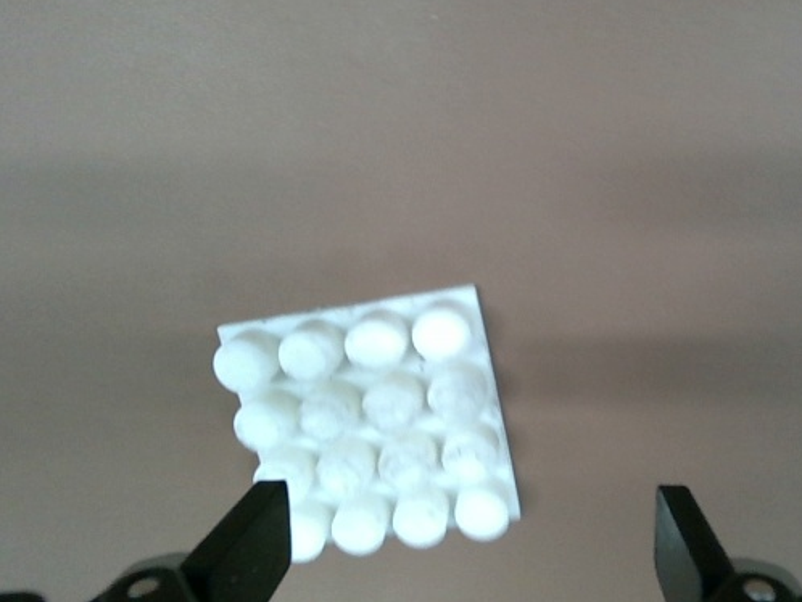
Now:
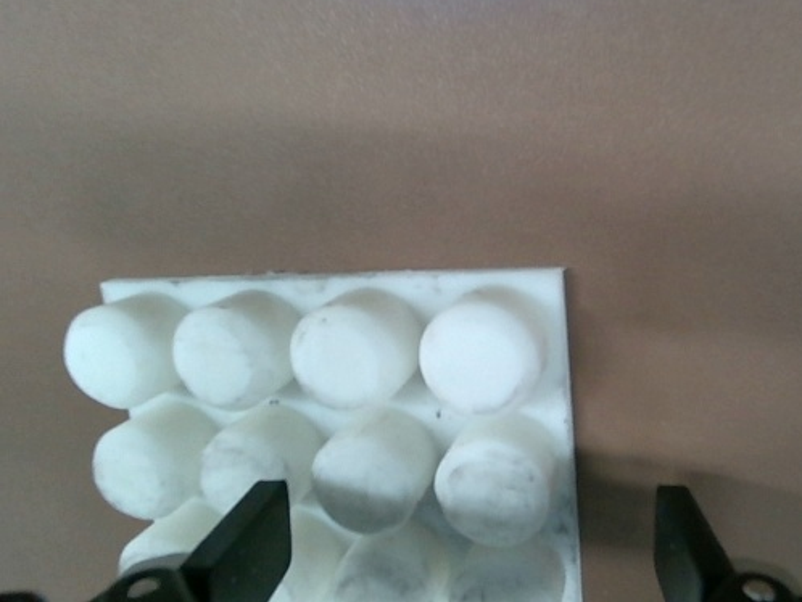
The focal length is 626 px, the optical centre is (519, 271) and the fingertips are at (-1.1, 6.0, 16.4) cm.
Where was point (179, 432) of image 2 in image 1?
[282, 402]
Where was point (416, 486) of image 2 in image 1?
[417, 403]
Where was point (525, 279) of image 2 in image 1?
[457, 292]
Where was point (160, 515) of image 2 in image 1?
[278, 448]
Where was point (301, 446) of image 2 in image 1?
[352, 397]
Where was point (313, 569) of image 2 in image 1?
[365, 462]
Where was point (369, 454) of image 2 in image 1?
[392, 391]
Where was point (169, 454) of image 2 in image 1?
[280, 413]
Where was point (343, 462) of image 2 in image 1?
[379, 397]
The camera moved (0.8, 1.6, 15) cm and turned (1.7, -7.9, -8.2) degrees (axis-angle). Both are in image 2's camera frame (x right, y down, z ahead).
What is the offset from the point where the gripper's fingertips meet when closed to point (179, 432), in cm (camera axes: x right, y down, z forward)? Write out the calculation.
Same point in image 1: (282, 402)
Lens distortion: small
Corrected for the turn = (282, 402) rotated by (-1.7, 7.9, 8.2) degrees = (358, 388)
Disparity in x = 358 - 179 = 179 px
Pixels from centre = 358 - 519 = -161 px
Depth = (focal length * move right - pixels from centre * move ahead) / disparity = (626 * 0.8 - (-161) * 15) / 179 = (500.8 - (-2415)) / 179 = 2915.8 / 179 = 16.3 cm
Right of the camera = (x - centre x) * depth / focal length = (179 - 519) * 16.3 / 626 = -8.9 cm
Down from the camera = (y - centre y) * depth / focal length = (432 - 271) * 16.3 / 626 = 4.2 cm
Offset = (right, down, depth) - fingertips = (-8.9, 4.2, 16.3) - (-1.1, 6.0, 16.4) = (-7.8, -1.8, -0.1) cm
If I closed now, would that point be between the fingertips? no
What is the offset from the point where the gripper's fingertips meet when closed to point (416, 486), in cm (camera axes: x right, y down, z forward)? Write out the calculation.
Same point in image 1: (417, 403)
Lens distortion: small
Corrected for the turn = (417, 403) rotated by (-1.7, 7.9, 8.2) degrees = (485, 411)
Disparity in y = 411 - 486 = -75 px
Pixels from centre = 411 - 271 = 140 px
Depth = (focal length * move down - pixels from centre * move ahead) / disparity = (626 * 1.6 - 140 * 15) / (-75) = (1001.6 - 2100) / (-75) = -1098.4 / (-75) = 14.6 cm
Right of the camera = (x - centre x) * depth / focal length = (416 - 519) * 14.6 / 626 = -2.4 cm
Down from the camera = (y - centre y) * depth / focal length = (486 - 271) * 14.6 / 626 = 5.0 cm
Offset = (right, down, depth) - fingertips = (-2.4, 5.0, 14.6) - (-1.1, 6.0, 16.4) = (-1.3, -1.0, -1.8) cm
If I closed now, would that point be between the fingertips? maybe
